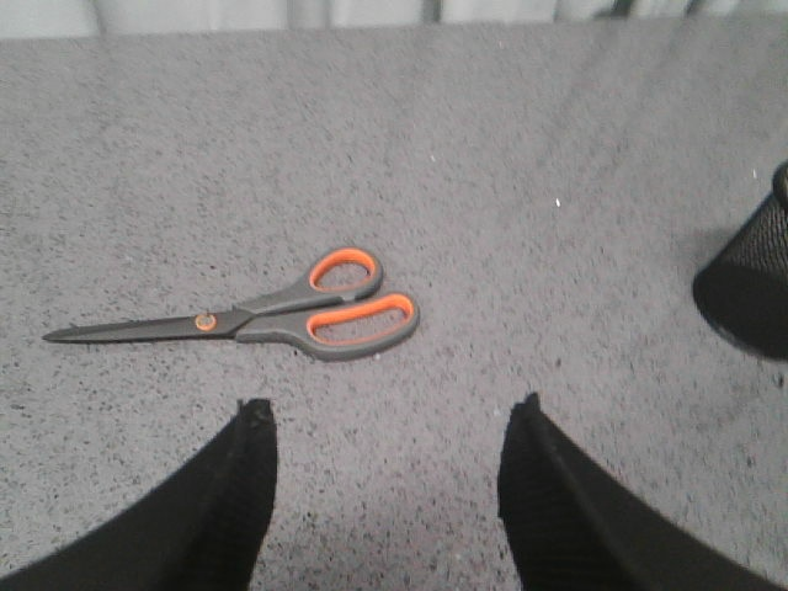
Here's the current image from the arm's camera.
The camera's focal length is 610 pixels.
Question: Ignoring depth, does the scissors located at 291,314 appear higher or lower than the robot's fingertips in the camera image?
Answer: higher

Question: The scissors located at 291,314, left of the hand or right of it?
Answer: left

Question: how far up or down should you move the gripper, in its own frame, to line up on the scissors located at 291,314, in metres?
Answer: down: 0.07 m

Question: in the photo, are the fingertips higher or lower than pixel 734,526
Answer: higher

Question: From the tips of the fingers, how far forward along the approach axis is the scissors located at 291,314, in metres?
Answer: approximately 0.22 m

